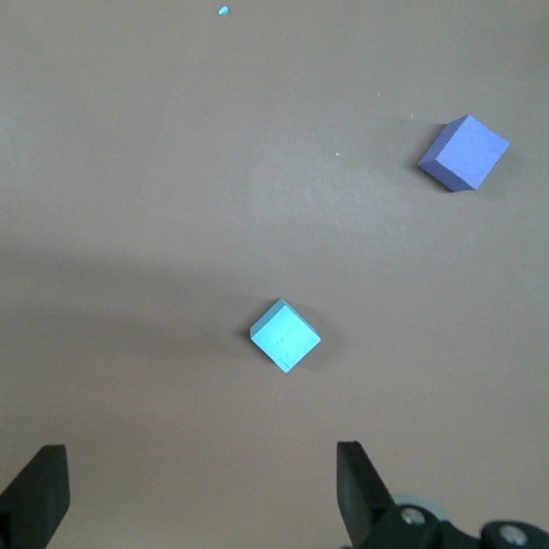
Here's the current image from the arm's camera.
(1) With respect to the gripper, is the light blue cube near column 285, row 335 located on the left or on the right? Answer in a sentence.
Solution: From the hand's current position, the light blue cube near column 285, row 335 is to the right.
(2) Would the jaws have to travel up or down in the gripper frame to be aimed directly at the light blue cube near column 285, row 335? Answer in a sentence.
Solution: For pointing at the light blue cube near column 285, row 335, the required vertical shift in the gripper frame is down.
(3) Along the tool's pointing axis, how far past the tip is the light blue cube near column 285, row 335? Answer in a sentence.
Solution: The approach-axis offset between the TCP and the light blue cube near column 285, row 335 is 38.1 cm.
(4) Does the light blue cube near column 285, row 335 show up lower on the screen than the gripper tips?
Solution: No.
